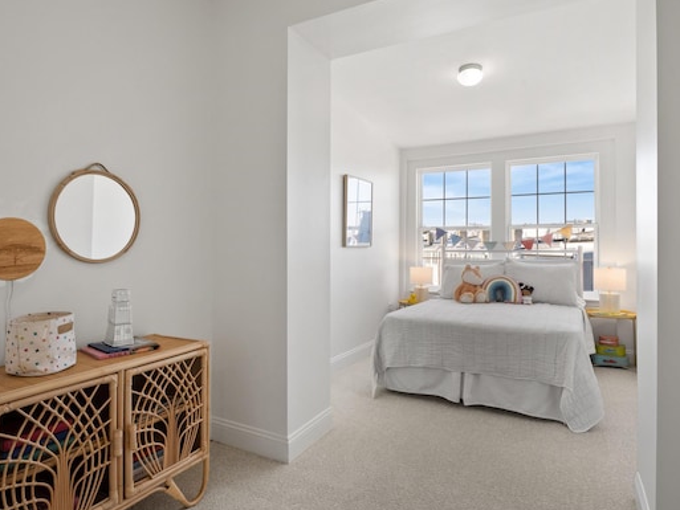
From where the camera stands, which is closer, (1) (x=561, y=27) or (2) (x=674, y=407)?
(2) (x=674, y=407)

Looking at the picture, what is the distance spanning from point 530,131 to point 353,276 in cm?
267

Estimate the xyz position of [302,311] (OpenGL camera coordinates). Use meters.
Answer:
(-0.21, -0.32, -2.48)

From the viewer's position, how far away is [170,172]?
235 centimetres

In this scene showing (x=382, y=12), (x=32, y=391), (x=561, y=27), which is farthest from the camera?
(x=561, y=27)

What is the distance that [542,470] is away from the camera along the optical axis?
226 cm

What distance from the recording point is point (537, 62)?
3326mm

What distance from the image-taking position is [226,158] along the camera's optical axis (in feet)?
8.37

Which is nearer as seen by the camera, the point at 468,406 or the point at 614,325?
the point at 468,406

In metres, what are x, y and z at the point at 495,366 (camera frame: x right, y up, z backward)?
(1.08, -0.78, -3.09)

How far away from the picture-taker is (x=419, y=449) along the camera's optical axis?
8.15 feet

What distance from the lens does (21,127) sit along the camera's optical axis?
1.72 meters

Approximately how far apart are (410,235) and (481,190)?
1.05m

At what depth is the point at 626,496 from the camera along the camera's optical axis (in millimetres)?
2017

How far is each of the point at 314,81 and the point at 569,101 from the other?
2746 millimetres

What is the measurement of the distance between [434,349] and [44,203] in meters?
2.61

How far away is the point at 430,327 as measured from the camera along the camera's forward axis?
11.0ft

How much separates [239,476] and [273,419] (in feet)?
1.06

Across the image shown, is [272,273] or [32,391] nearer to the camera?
[32,391]

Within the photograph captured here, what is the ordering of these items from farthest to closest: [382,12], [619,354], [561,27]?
1. [619,354]
2. [561,27]
3. [382,12]

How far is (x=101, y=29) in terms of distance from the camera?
6.63 ft

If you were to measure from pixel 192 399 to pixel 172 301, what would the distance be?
64 cm

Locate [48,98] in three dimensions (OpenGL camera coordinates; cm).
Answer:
(-120, 65, -181)
